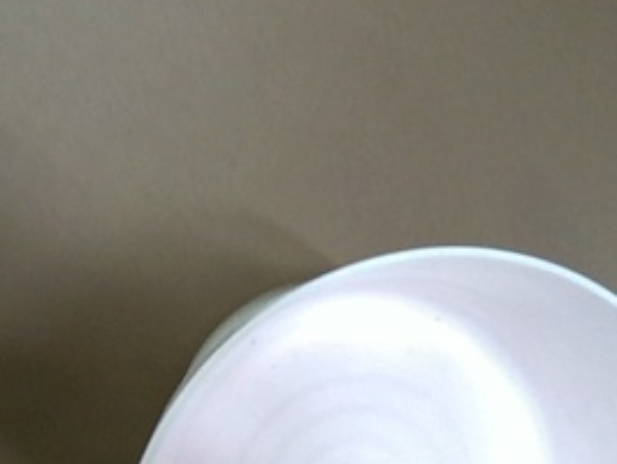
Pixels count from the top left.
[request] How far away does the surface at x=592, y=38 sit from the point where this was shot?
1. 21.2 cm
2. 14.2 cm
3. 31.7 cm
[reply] 3
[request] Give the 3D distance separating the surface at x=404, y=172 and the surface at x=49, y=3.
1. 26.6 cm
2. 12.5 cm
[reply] 2
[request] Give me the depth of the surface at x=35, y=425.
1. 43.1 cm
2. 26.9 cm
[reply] 2
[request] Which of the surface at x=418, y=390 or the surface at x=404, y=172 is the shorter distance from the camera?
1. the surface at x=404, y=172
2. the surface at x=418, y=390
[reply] 2
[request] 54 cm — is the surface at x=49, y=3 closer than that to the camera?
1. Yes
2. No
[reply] 1
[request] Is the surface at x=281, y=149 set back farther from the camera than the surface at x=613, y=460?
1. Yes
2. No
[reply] 1
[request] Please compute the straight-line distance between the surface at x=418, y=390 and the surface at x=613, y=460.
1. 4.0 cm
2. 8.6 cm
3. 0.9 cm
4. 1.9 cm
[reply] 1
